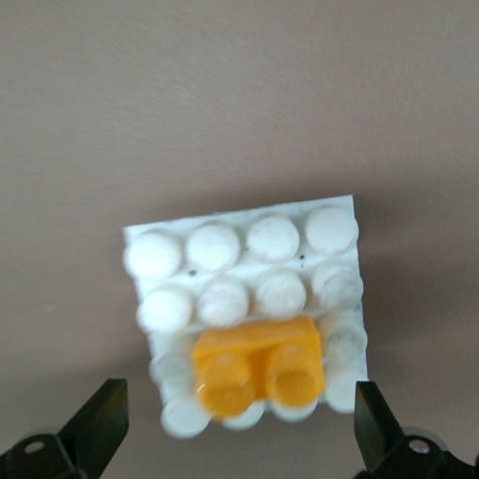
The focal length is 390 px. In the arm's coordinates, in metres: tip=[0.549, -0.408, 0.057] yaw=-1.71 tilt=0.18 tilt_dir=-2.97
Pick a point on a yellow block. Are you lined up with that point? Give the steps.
Yellow block: at (259, 364)
Going straight down, the gripper lands at: (243, 375)
Offset right in the image: about 0.008 m
Offset up in the image: about -0.002 m
Image right, in the arm's axes = (cos(yaw), sin(yaw)) = (cos(-1.71), sin(-1.71)) = (-0.139, -0.990)
Image up, in the arm's axes = (-sin(yaw), cos(yaw)) = (0.990, -0.139)
Move = offset right * image right + offset up * image up = 0.008 * (-0.139, -0.990) + (-0.002) * (0.990, -0.139) = (-0.003, -0.008) m
Goal = tip + move = (0.549, -0.408) + (-0.003, -0.008) = (0.546, -0.416) m
Distance to move = sqrt((-0.003)^2 + (-0.008)^2) = 0.009 m
Lined up (within 0.02 m)? 0.009 < 0.02, so yes
